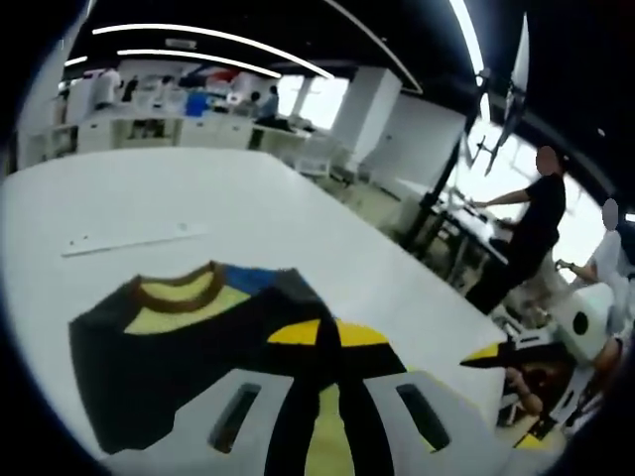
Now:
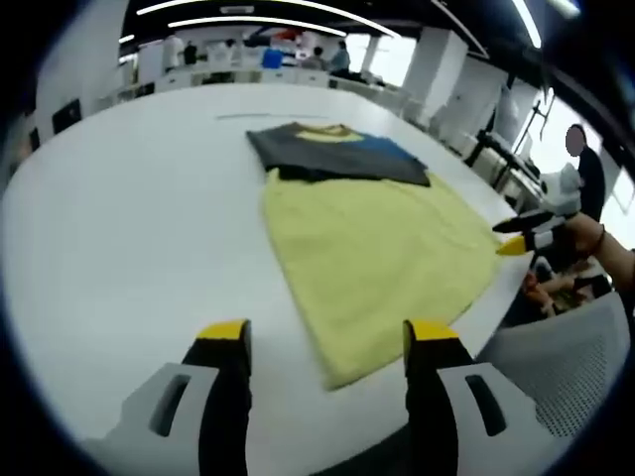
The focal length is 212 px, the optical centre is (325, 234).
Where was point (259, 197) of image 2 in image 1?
out of view
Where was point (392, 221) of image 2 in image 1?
out of view
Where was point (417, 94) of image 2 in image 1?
[346, 139]
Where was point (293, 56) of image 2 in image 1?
[225, 99]
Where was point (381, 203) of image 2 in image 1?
out of view
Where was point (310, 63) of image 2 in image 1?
[242, 109]
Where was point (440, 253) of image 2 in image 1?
out of view
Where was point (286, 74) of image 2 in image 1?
[207, 124]
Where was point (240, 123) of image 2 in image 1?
[75, 278]
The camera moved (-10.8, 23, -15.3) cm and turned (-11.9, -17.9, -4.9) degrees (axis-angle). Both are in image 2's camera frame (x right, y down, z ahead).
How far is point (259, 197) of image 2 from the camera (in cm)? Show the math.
In image 1: out of view, so can't triangulate
Estimated depth ~ 22.4 cm
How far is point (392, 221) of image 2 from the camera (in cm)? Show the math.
In image 1: out of view, so can't triangulate
Estimated depth ~ 24.3 cm
